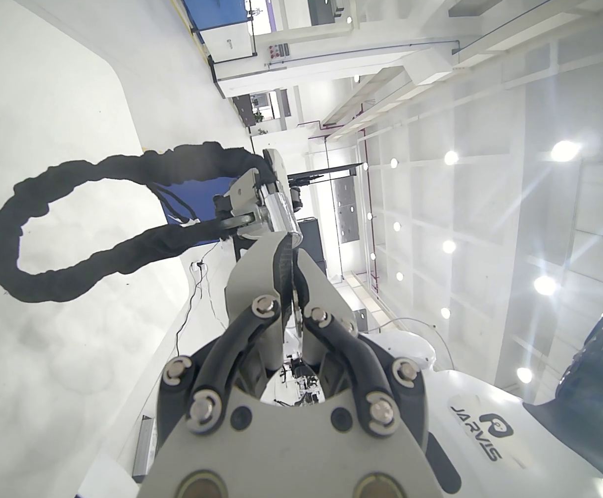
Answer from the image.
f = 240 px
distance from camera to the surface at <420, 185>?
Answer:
I'd say 493.4 centimeters.
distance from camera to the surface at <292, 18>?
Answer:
I'd say 430.0 centimeters.
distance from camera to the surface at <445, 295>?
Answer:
I'd say 477.2 centimeters.
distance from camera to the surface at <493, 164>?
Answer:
I'd say 346.3 centimeters.
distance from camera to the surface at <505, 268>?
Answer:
I'd say 355.1 centimeters.
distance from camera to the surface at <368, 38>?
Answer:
I'd say 370.1 centimeters.
